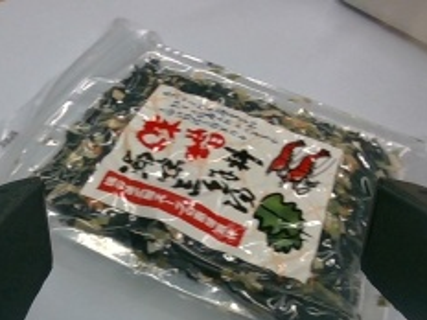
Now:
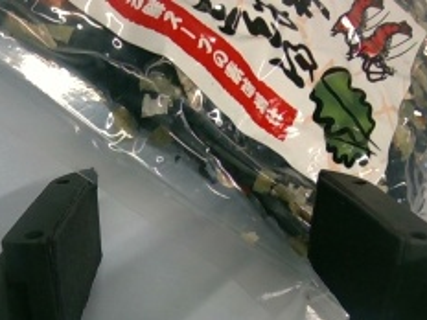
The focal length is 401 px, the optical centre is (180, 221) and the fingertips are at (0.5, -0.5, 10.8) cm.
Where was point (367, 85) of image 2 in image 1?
[296, 198]
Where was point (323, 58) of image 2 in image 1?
[259, 191]
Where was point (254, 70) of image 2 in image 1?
[214, 211]
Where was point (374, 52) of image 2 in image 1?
[300, 175]
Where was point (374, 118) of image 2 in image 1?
[304, 217]
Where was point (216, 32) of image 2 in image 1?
[186, 197]
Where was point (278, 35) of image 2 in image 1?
[227, 187]
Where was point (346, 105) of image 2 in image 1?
[281, 215]
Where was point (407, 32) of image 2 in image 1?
[327, 154]
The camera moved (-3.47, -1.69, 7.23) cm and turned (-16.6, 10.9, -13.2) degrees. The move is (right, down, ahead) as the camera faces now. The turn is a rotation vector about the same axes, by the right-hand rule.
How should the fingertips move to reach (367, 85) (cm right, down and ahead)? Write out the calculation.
Match in image 1: (296, 198)
Lens distortion: small
Corrected for the turn = (296, 198) rotated by (16.6, -10.9, 13.2) degrees = (236, 99)
Parallax in x = 236 − 367 = -131 px
Pixels from centre = 236 − 180 = 56 px
Depth = (focal length × move right − pixels from centre × move ahead) / parallax = (401 × (-3.47) − 56 × 7.23) / (-131) = (-1391.47 − 404.88) / (-131) = -1796.35 / (-131) = 13.7 cm
Right of the camera = (x − centre x) × depth / focal length = (367 − 180) × 13.7 / 401 = 6.4 cm
Down from the camera = (y − centre y) × depth / focal length = (85 − 221) × 13.7 / 401 = -4.6 cm
From the fingertips = (right, down, depth) − fingertips = (6.4, -4.6, 13.7) − (0.5, -0.5, 10.8) = (5.9, -4.1, 2.9) cm
Would closing now pinch that exact spot? no
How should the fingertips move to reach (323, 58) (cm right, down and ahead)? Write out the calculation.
Match in image 1: (259, 191)
Lens distortion: small
Corrected for the turn = (259, 191) rotated by (16.6, -10.9, 13.2) degrees = (203, 82)
Parallax in x = 203 − 323 = -120 px
Pixels from centre = 203 − 180 = 23 px
Depth = (focal length × move right − pixels from centre × move ahead) / parallax = (401 × (-3.47) − 23 × 7.23) / (-120) = (-1391.47 − 166.29) / (-120) = -1557.76 / (-120) = 13.0 cm
Right of the camera = (x − centre x) × depth / focal length = (323 − 180) × 13.0 / 401 = 4.6 cm
Down from the camera = (y − centre y) × depth / focal length = (58 − 221) × 13.0 / 401 = -5.3 cm
From the fingertips = (right, down, depth) − fingertips = (4.6, -5.3, 13.0) − (0.5, -0.5, 10.8) = (4.1, -4.8, 2.2) cm
Would closing now pinch that exact spot? no
